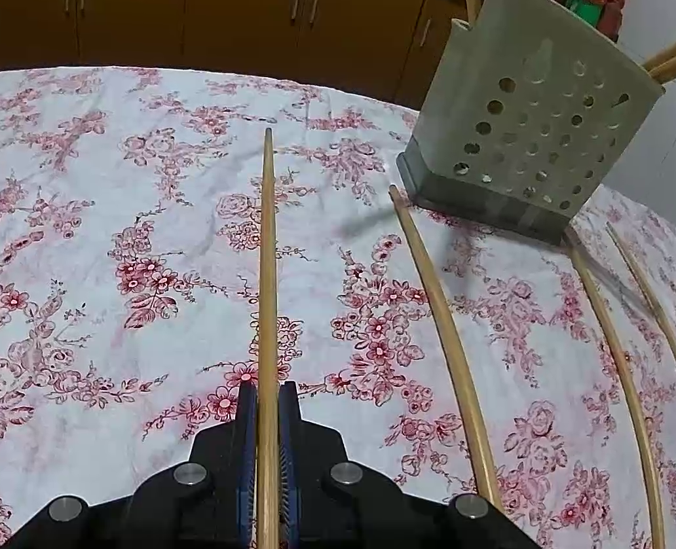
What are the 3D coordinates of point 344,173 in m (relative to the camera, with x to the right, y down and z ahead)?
(0.005, -0.059, 0.231)

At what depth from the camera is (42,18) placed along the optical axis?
86.8cm

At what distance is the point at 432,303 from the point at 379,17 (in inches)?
49.80

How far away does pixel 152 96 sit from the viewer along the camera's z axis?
0.793 feet

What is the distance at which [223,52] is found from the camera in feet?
3.735

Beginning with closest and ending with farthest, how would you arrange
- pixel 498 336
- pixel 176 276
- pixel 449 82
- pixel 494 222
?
1. pixel 176 276
2. pixel 498 336
3. pixel 449 82
4. pixel 494 222

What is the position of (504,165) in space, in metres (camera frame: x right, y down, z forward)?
(0.098, -0.063, 0.214)

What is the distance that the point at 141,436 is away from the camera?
0.104m

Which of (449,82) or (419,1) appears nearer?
(449,82)

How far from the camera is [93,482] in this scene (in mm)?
89

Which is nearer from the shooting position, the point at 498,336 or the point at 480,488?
the point at 480,488

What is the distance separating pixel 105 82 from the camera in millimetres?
244

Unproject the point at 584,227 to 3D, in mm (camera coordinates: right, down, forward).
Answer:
(219, -43, 306)

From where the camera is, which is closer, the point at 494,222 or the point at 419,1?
the point at 494,222

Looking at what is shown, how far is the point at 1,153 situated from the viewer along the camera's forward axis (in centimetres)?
16.5

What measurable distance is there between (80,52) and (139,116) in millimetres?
1250

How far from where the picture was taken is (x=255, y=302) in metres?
0.151

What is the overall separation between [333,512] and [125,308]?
0.105 meters

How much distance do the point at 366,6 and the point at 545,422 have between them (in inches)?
51.38

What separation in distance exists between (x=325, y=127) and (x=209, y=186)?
4.34 inches

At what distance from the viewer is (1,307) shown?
0.111 metres

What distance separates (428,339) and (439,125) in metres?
0.119

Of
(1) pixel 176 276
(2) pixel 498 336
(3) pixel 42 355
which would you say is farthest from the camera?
(2) pixel 498 336
